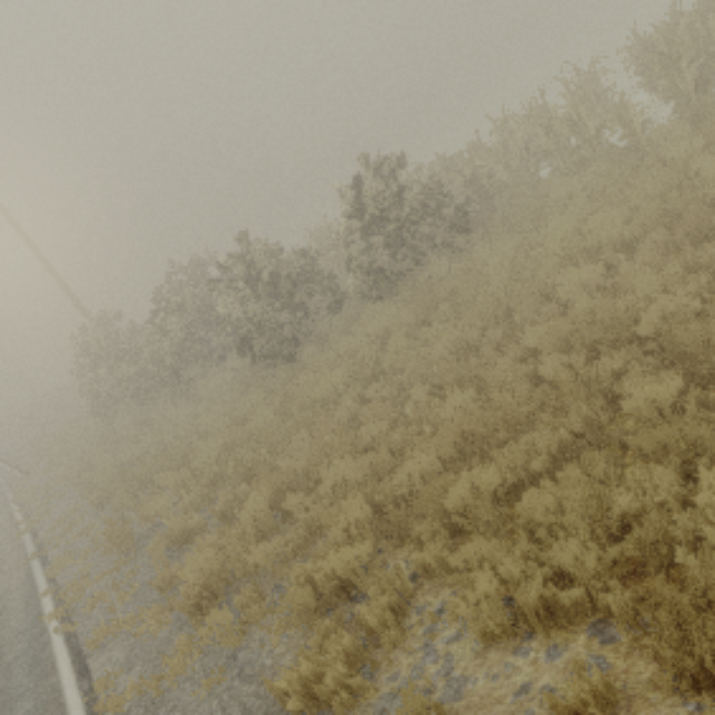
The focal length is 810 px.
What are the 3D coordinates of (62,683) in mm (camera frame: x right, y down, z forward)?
(-3810, 4234, 10161)

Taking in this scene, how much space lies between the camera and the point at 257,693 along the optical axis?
722 cm

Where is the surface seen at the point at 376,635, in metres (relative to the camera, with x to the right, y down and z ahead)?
(0.17, 2.42, 6.81)

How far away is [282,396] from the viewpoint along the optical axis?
14679 millimetres

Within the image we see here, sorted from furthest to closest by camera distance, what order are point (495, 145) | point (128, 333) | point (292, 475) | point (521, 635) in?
point (128, 333)
point (495, 145)
point (292, 475)
point (521, 635)

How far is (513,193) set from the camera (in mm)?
16548

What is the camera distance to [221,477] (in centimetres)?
1415

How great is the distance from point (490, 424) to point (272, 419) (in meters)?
7.10

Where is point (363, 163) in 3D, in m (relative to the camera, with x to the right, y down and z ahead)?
(0.14, -3.85, 16.91)

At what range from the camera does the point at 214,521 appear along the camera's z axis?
12528 mm

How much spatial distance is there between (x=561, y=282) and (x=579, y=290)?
0.89m

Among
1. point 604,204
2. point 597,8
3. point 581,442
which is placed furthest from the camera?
point 597,8

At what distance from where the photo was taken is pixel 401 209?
1675 cm

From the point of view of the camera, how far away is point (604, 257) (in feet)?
36.1

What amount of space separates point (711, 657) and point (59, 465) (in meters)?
28.8

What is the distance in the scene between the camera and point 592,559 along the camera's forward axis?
5225 mm

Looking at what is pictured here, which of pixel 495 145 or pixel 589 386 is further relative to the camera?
pixel 495 145

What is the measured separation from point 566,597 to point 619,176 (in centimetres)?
977

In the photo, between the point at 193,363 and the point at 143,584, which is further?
the point at 193,363

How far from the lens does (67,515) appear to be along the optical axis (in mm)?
20913

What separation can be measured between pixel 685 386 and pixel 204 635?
17.4 feet

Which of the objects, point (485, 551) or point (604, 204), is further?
point (604, 204)
